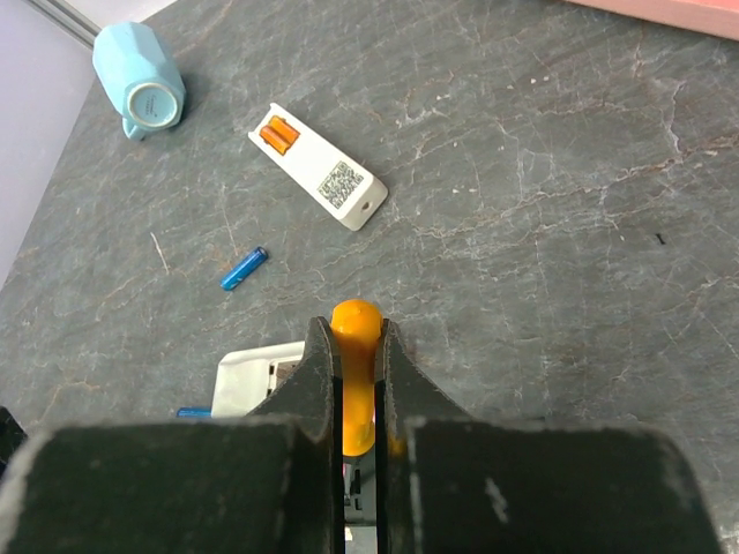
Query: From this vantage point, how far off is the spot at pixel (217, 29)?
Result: The spot at pixel (217, 29) sits about 20.5 inches away.
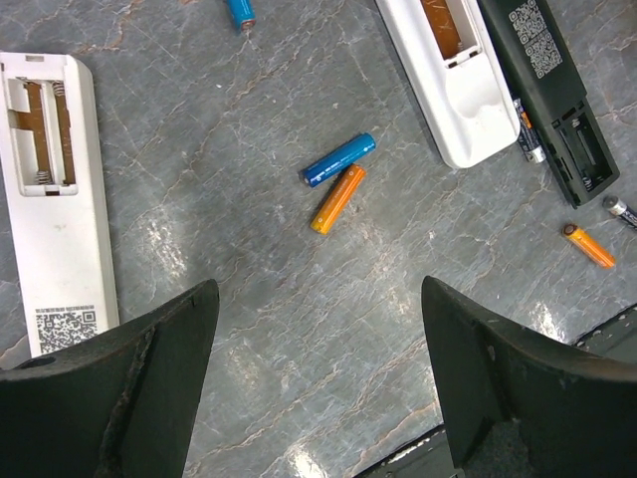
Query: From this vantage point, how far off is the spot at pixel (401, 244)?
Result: The spot at pixel (401, 244) sits about 9.3 inches away.
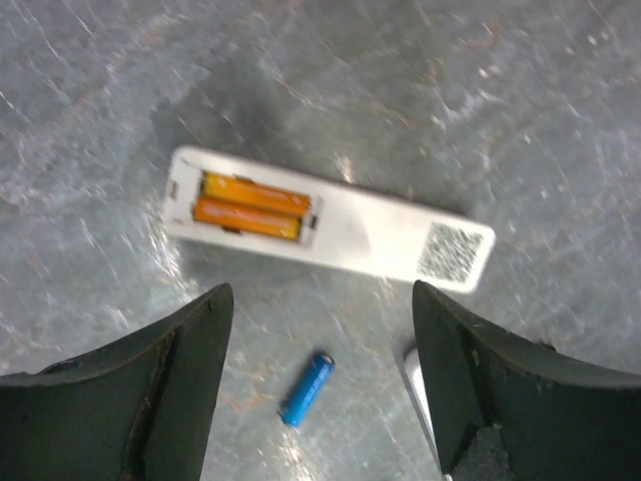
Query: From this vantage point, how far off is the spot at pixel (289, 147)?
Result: The spot at pixel (289, 147) sits about 6.9 inches away.
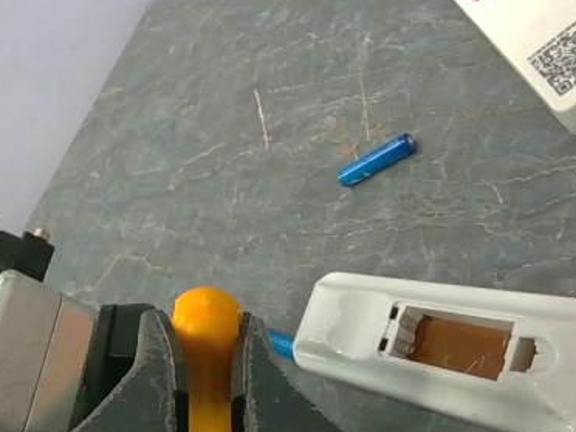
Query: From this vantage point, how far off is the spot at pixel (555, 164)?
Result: The spot at pixel (555, 164) sits about 10.1 inches away.
